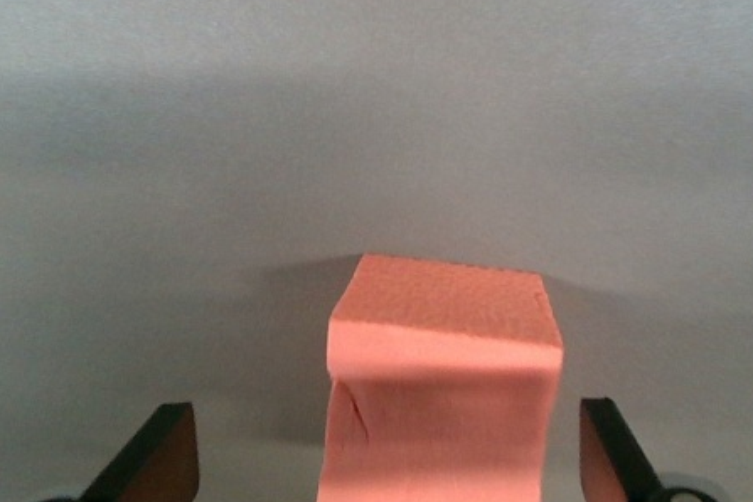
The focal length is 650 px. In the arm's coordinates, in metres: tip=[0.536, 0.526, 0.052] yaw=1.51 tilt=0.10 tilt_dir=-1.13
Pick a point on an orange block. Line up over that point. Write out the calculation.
Orange block: pixel (445, 351)
Spot straight below the gripper: (389, 410)
Offset right in the picture ≈ 0.015 m
Offset up in the picture ≈ 0.020 m
Picture right, in the arm's axes = (cos(yaw), sin(yaw)) = (cos(1.51), sin(1.51)) = (0.061, 0.998)
Picture up, in the arm's axes = (-sin(yaw), cos(yaw)) = (-0.998, 0.061)
Move = offset right × picture right + offset up × picture up = 0.015 × (0.061, 0.998) + 0.020 × (-0.998, 0.061) = (-0.019, 0.016) m
Goal = tip + move = (0.536, 0.526) + (-0.019, 0.016) = (0.517, 0.542) m
Length of the move = √((-0.019)² + 0.016²) = 0.025 m
Lined up before the move (within 0.02 m)? 0.025 ≥ 0.02, so no
